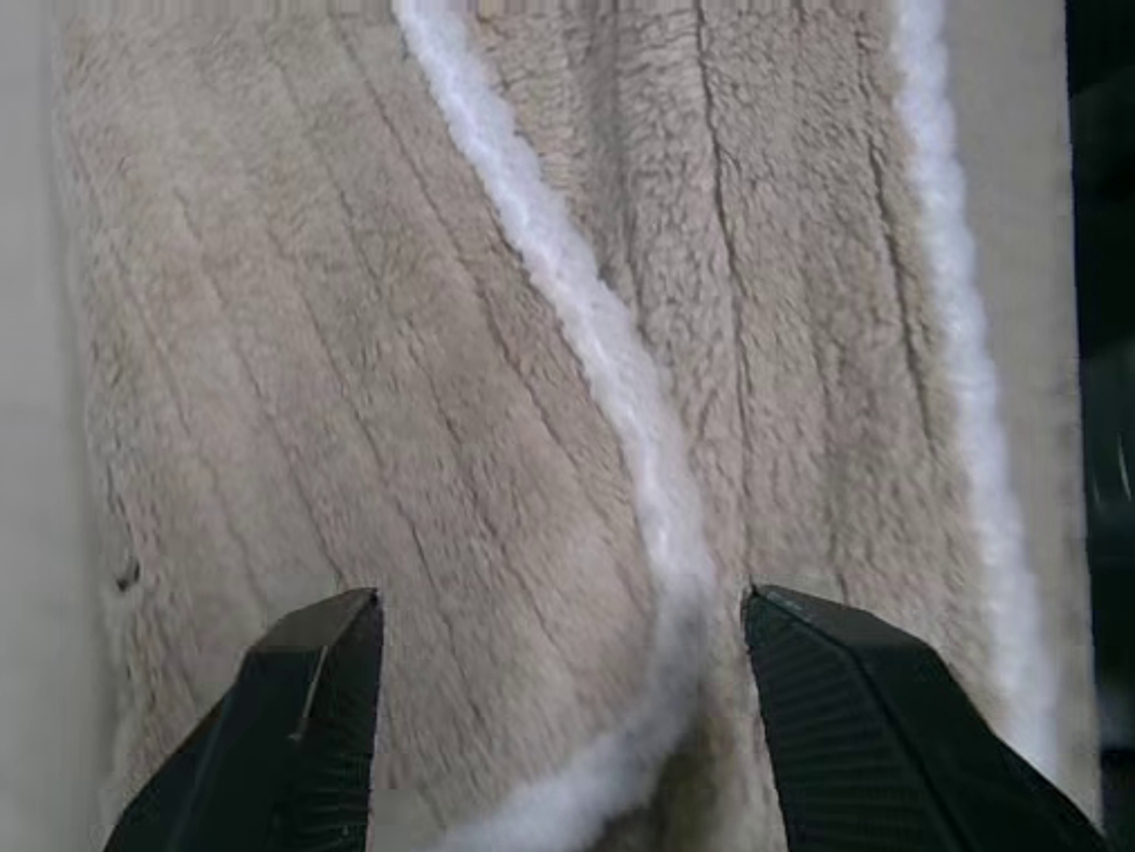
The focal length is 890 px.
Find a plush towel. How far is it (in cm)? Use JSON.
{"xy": [503, 337], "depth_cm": 12.1}
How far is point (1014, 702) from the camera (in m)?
0.100
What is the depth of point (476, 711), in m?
0.109
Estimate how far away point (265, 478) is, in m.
0.123
